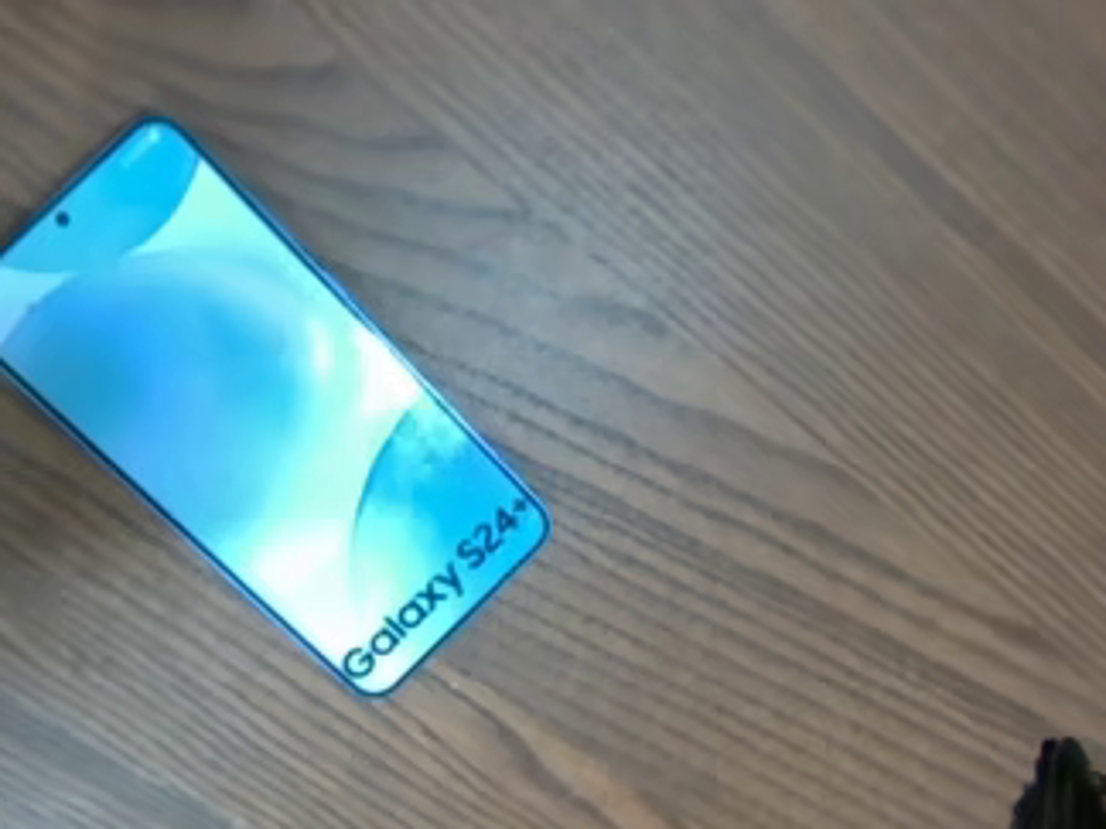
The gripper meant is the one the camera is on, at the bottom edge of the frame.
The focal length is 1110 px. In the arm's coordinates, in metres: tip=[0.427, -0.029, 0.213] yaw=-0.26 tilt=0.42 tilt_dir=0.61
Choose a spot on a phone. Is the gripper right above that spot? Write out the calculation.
Phone: pixel (250, 448)
Where the gripper would land: (279, 441)
Gap right in the image ~ -0.008 m
Gap up in the image ~ -0.002 m
Image right, in the arm's axes = (cos(yaw), sin(yaw)) = (cos(-0.26), sin(-0.26)) = (0.966, -0.257)
Image up, in the arm's axes = (-sin(yaw), cos(yaw)) = (0.257, 0.966)
Move = gap right * image right + gap up * image up = -0.008 * (0.966, -0.257) + (-0.002) * (0.257, 0.966) = (-0.008, 0.000) m
Target = tip + move = (0.427, -0.029) + (-0.008, 0.000) = (0.419, -0.029) m
Distance to move = sqrt((-0.008)**2 + 0.000**2) = 0.008 m
Lined up (within 0.02 m)? 0.008 < 0.02, so yes
